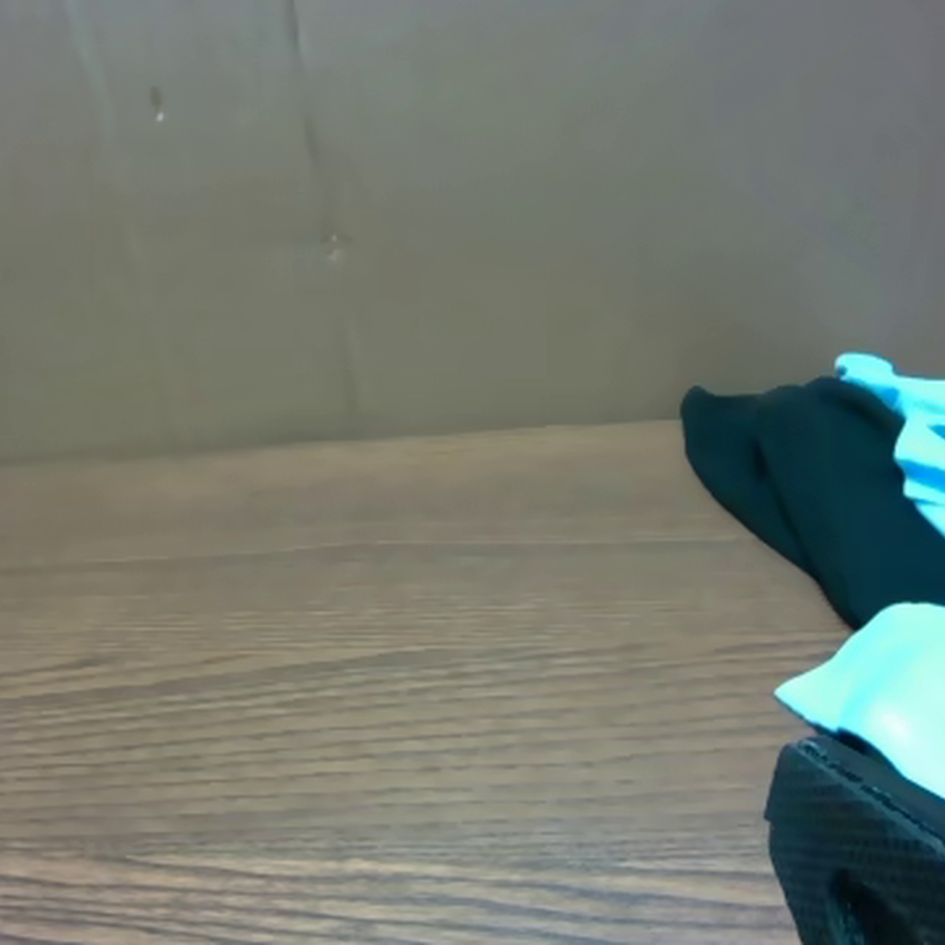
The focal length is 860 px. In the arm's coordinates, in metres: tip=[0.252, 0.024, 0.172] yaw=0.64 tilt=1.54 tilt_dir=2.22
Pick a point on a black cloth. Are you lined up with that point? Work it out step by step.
Black cloth: pixel (788, 447)
Going straight down, the gripper lands: below the picture
Error right in the picture: about 0.213 m
Error up in the picture: about 0.364 m
Picture right, in the arm's axes = (cos(yaw), sin(yaw)) = (cos(0.64), sin(0.64)) = (0.802, 0.597)
Picture up, in the arm's axes = (-sin(yaw), cos(yaw)) = (-0.597, 0.802)
Move = error right * picture right + error up * picture up = 0.213 * (0.802, 0.597) + 0.364 * (-0.597, 0.802) = (-0.046, 0.419) m
New position = tip + move = (0.252, 0.024) + (-0.046, 0.419) = (0.206, 0.443) m
Length of the move = sqrt((-0.046)^2 + 0.419^2) = 0.422 m
Lined up (within 0.02 m)? 0.422 >= 0.02, so no
